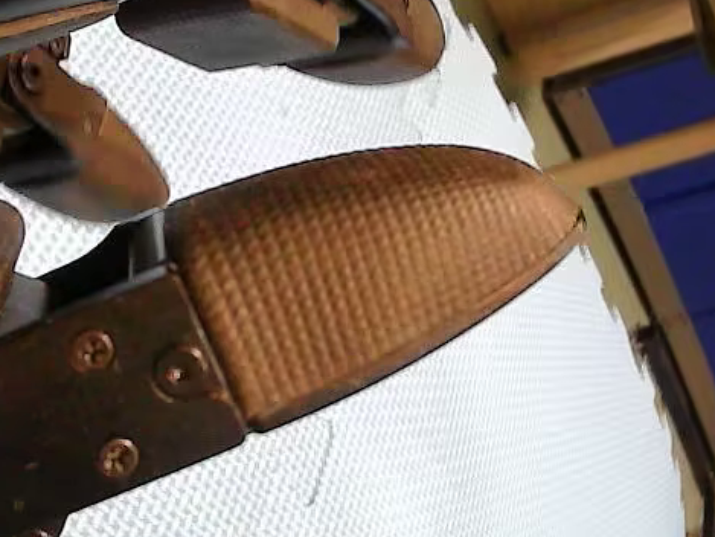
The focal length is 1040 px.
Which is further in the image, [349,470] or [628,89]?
[628,89]

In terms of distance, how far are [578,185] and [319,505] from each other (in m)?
1.656

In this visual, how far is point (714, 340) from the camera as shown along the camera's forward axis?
3.176 metres

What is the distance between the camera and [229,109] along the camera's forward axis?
0.345 meters

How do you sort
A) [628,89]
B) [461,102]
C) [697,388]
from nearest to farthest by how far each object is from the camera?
[461,102], [628,89], [697,388]

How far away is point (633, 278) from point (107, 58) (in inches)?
116.84

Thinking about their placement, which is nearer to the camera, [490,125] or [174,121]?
[174,121]

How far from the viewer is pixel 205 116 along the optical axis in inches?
13.05

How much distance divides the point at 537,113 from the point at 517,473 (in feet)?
7.465

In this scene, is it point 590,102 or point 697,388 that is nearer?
point 590,102

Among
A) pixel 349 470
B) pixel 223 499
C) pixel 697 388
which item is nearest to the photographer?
pixel 223 499

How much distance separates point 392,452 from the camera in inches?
14.75

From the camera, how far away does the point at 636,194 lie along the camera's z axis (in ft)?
9.547

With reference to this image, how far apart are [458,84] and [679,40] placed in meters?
2.123

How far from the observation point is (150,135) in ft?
0.994

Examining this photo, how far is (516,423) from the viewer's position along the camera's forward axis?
1.597ft

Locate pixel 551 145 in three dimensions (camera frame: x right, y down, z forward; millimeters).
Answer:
(517, -327, 2684)

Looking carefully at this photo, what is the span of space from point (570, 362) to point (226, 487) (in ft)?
1.119

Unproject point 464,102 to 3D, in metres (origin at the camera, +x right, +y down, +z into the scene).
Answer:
(0.058, -0.089, 0.550)

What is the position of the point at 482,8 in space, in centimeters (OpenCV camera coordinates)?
(32.1, -65.2, 250.1)

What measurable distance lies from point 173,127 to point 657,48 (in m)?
2.392

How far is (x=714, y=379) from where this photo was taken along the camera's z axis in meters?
3.278

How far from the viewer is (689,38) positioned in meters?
2.452
